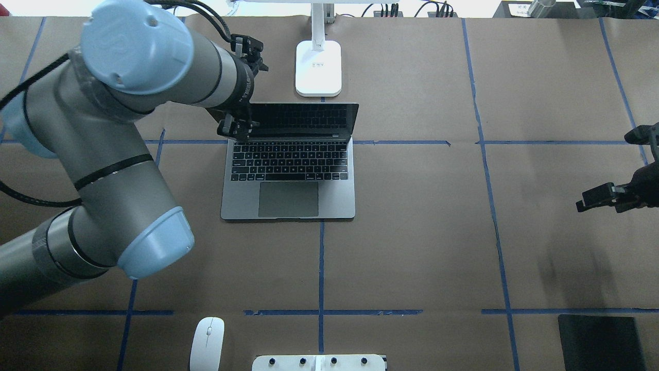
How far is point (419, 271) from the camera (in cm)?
78.9
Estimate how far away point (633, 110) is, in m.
0.938
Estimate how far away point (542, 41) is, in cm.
102.0
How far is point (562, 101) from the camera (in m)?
0.944
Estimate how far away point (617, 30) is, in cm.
103.0
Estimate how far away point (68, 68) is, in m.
0.314
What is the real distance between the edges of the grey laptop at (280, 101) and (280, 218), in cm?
29.7
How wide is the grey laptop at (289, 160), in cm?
31.0
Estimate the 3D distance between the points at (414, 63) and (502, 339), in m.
0.705
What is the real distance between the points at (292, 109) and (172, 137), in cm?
30.9
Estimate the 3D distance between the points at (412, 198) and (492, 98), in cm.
35.9
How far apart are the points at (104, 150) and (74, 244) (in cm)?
9.9
